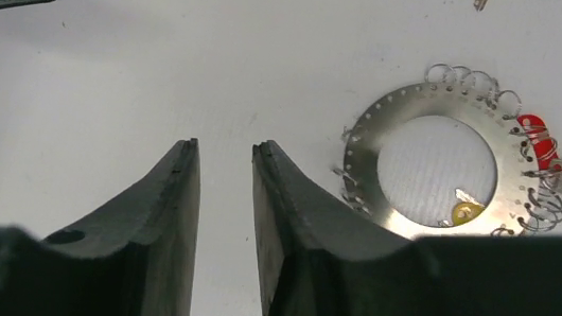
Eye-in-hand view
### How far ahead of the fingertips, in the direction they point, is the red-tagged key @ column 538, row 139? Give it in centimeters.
Roughly 10.7 centimeters

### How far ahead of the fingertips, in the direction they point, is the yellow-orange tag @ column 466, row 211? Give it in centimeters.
Roughly 7.0 centimeters

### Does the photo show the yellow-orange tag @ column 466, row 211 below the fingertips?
Yes

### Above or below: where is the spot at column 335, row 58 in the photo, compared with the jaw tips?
Above

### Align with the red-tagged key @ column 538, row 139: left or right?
Right

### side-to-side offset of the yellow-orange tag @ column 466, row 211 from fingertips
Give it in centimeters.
18.0 centimeters right

